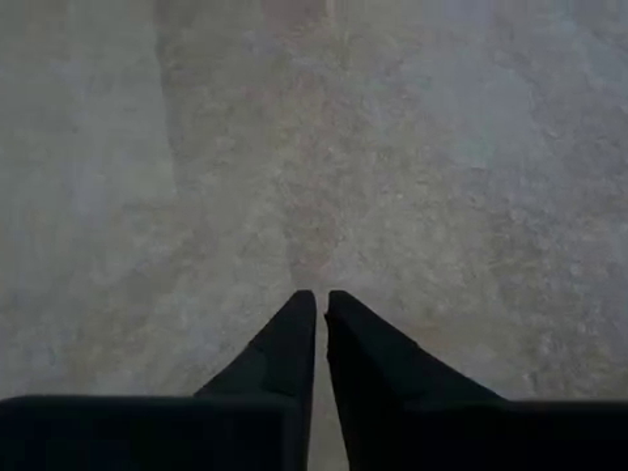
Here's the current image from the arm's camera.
I'm checking: the spot at column 140, row 32 further than 0.4 metres from the camera?
Answer: No
I'm checking: the spot at column 259, row 106 further than 0.4 metres from the camera?
Answer: No
I'm checking: the spot at column 593, row 172 further than 0.5 metres from the camera?
Answer: No
I'm checking: the spot at column 190, row 279 further than 0.44 metres from the camera?
Answer: No
I'm checking: the spot at column 165, row 21 further than 0.31 metres from the camera?
Answer: No
